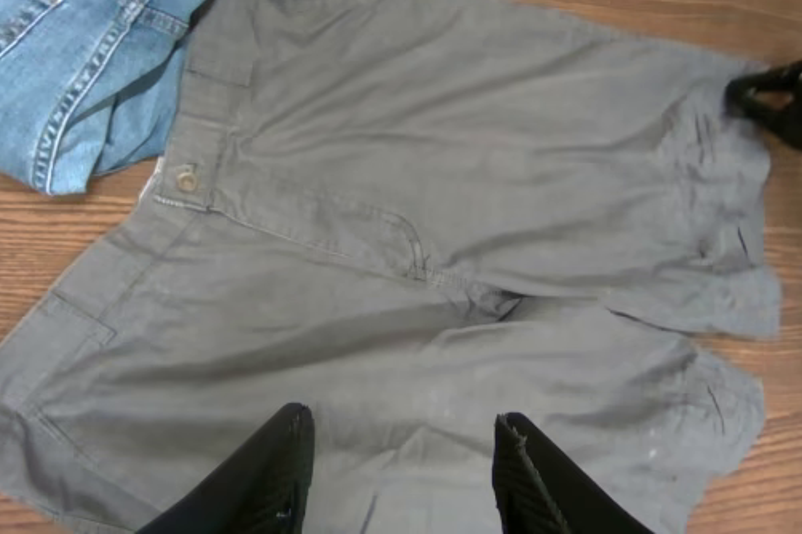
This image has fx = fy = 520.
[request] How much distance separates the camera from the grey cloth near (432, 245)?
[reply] about 414 millimeters
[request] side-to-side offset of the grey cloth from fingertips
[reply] 20 millimeters to the right
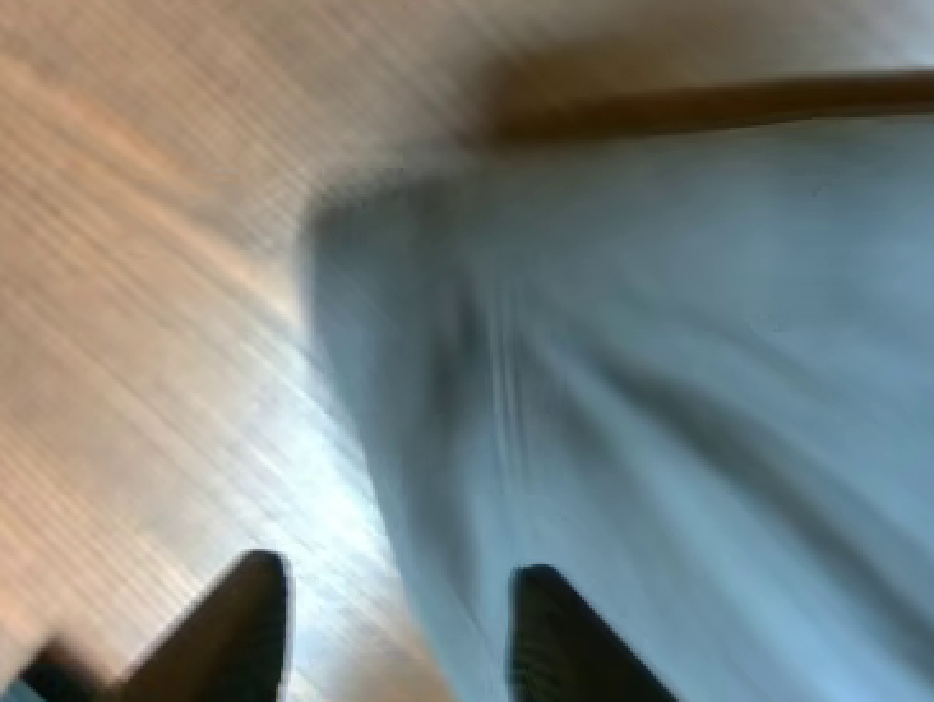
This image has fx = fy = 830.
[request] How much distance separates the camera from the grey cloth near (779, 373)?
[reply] about 186 millimeters
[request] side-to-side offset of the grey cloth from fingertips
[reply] 85 millimeters to the right
